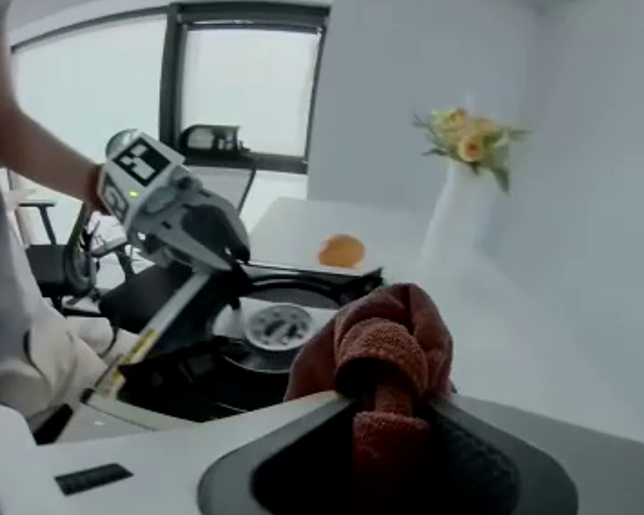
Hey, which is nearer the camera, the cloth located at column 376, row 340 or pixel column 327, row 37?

the cloth located at column 376, row 340

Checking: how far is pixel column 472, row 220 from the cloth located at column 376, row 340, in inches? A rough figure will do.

18 in

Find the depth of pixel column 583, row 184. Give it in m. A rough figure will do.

0.68 m

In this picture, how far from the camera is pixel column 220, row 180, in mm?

1423 mm

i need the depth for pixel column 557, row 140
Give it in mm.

810 mm

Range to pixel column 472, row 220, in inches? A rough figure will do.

18 in

